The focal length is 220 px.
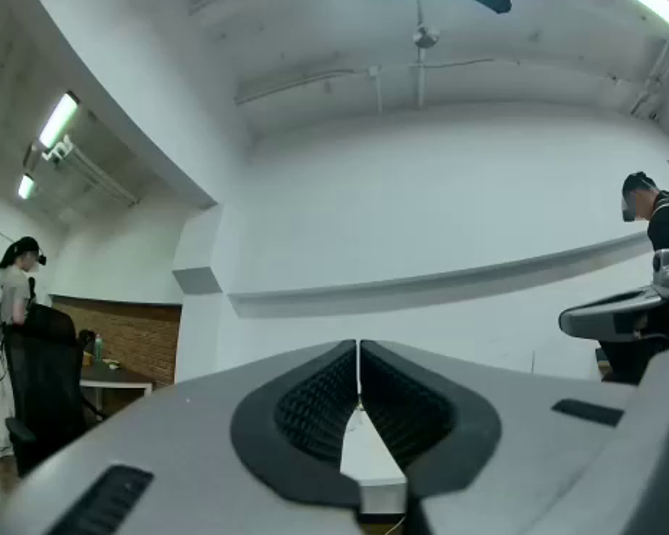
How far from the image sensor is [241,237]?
1.658 metres

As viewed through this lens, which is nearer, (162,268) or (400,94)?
(400,94)

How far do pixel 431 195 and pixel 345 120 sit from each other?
48.84 inches

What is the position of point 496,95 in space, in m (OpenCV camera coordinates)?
(1.610, -1.683, 1.415)

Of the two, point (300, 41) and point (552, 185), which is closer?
point (552, 185)

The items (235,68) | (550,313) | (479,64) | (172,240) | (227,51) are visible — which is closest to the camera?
(550,313)

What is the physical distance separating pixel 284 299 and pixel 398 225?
36.65 inches

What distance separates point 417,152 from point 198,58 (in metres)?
2.004

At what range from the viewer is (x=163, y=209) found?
228.3 centimetres

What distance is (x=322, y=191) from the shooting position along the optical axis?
1597 millimetres

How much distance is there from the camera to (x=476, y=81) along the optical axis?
4.365 ft

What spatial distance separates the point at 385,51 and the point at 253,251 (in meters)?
2.097

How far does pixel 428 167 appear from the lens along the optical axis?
1.410m

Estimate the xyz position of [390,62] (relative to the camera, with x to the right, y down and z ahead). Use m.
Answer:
(0.460, -1.812, 1.392)

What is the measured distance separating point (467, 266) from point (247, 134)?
232.8cm

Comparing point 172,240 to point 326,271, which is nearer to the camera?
point 326,271

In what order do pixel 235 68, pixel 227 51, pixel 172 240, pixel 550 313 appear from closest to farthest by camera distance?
1. pixel 550 313
2. pixel 227 51
3. pixel 235 68
4. pixel 172 240

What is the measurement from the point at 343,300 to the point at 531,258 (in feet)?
3.974

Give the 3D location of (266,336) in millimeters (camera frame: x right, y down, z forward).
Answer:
(-476, 486, 1500)

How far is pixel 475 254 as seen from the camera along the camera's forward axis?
112.8cm

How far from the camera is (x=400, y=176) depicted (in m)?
1.451

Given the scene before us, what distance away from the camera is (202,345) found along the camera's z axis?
1401 millimetres

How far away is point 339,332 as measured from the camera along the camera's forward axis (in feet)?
4.506
